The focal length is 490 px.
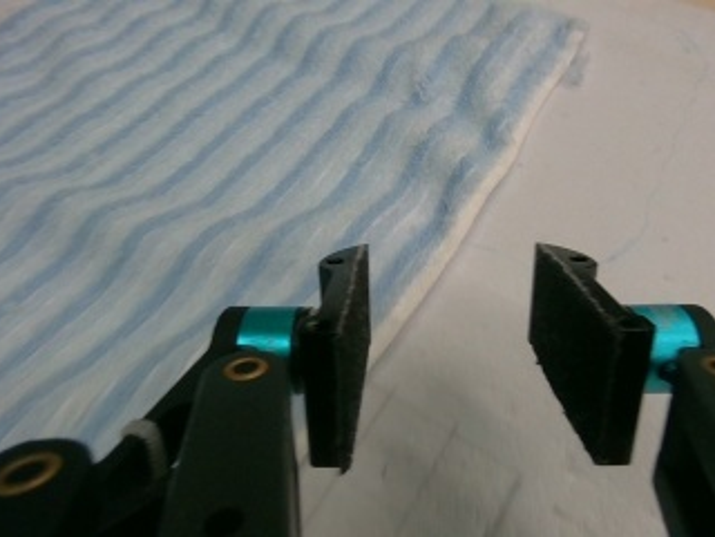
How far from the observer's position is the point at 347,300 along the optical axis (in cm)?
8.0

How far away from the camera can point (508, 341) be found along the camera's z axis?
5.50 inches

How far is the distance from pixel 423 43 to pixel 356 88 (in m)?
0.047

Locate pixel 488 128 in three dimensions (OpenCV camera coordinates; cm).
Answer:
(5.3, -5.7, 19.3)

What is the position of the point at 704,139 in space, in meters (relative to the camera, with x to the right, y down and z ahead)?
(0.140, -0.052, 0.182)

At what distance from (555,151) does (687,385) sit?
140 millimetres

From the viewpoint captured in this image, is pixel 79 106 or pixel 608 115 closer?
pixel 608 115

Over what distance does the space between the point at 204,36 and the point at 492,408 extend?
0.218 metres

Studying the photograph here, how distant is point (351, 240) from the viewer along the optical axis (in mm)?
165

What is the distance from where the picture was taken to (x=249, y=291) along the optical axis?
155mm

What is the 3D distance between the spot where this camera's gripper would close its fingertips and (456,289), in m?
0.042

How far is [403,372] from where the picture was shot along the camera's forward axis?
13.7cm

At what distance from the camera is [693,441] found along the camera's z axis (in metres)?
0.059

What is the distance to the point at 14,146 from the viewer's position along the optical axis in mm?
202

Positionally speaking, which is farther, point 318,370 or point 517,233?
point 517,233

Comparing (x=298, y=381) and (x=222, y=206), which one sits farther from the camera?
(x=222, y=206)

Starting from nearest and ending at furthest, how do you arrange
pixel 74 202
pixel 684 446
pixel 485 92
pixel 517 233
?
pixel 684 446, pixel 517 233, pixel 74 202, pixel 485 92

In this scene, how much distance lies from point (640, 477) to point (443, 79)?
0.171m

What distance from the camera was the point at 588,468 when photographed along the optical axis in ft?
0.388

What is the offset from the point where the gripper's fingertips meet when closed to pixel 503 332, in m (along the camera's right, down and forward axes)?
(0.025, 0.013, 0.031)

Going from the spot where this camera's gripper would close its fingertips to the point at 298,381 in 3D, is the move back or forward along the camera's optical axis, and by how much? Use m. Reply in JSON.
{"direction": "back", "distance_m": 0.034}

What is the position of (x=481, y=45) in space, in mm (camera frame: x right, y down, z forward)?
(59, -106, 226)

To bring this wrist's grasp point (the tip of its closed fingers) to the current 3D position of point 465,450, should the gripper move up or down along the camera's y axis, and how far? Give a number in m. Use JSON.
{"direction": "down", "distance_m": 0.041}

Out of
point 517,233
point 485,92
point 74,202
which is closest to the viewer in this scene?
point 517,233

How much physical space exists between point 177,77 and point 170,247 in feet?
0.321

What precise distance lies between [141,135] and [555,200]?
163mm

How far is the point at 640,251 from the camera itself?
0.506ft
